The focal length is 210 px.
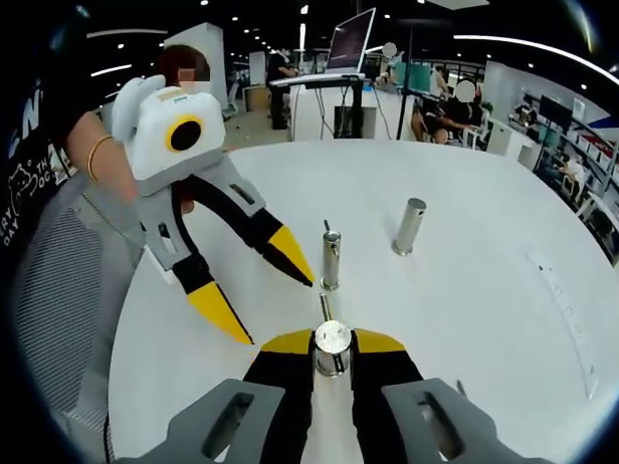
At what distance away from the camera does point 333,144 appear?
49.2cm

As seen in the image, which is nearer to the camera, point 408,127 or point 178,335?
point 178,335

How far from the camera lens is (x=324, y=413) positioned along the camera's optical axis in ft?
0.38

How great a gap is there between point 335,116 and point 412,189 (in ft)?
5.75

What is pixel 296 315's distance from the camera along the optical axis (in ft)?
0.59

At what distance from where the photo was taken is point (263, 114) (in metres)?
4.07

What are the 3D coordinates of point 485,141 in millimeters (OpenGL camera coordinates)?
(2678, 1440, -2236)

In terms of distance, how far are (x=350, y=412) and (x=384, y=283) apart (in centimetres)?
12.6

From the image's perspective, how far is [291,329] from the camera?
16.9 centimetres

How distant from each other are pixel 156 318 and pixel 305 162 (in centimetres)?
37.0

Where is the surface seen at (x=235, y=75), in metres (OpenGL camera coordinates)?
(-1.636, 3.355, -3.504)

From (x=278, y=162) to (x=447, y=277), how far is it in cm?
36.5

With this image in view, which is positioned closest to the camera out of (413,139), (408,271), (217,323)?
(217,323)

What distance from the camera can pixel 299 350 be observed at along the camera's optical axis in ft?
0.28

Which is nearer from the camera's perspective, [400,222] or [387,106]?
[400,222]

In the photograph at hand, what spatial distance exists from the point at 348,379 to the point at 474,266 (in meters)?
0.20

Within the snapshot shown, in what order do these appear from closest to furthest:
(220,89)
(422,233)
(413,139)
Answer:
(422,233), (413,139), (220,89)

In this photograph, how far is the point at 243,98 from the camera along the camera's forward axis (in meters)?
3.89

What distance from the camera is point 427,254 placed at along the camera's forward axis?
0.734 ft

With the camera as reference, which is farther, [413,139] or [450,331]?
[413,139]

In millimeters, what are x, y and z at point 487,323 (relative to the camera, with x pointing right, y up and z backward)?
(181, -94, -147)

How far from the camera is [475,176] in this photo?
1.278 feet

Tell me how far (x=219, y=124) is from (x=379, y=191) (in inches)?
10.39
